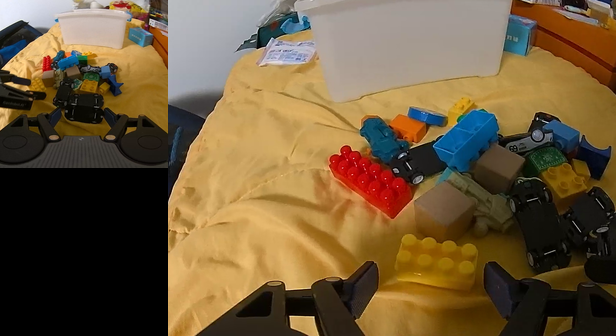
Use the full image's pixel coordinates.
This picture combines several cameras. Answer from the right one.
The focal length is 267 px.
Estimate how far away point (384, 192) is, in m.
0.18
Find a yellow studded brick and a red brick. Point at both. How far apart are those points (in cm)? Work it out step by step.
Yellow studded brick: at (436, 266), depth: about 15.2 cm
Red brick: at (370, 180), depth: about 19.4 cm
Offset in the image plane: about 7.2 cm
Depth offset = 19.4 - 15.2 = 4.2 cm
Total distance = sqrt(offset in the image plane^2 + depth offset^2) = sqrt(7.2^2 + 4.2^2) = 8.3 cm
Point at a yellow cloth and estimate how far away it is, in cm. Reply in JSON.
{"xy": [252, 225], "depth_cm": 17.8}
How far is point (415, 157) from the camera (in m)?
0.21
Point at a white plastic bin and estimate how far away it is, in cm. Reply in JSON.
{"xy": [409, 36], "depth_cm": 25.7}
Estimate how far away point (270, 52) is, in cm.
38.4
